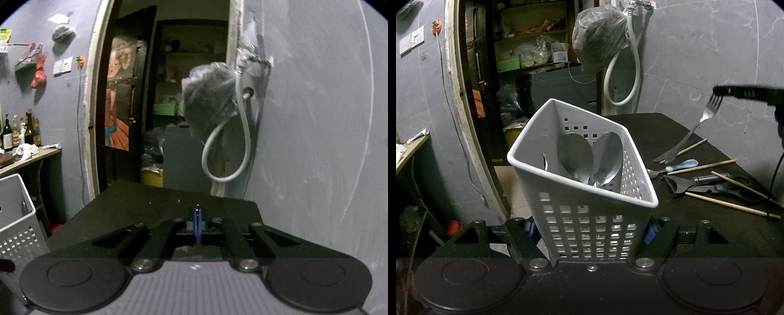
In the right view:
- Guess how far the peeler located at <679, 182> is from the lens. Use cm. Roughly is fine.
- 31 centimeters
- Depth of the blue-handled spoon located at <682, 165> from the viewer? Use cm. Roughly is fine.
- 36 centimeters
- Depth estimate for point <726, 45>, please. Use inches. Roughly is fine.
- 12 inches
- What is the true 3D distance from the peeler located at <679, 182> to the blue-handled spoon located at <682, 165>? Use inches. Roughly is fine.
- 3 inches
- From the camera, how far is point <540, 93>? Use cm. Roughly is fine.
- 109 centimeters
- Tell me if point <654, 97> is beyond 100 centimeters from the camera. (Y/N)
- N
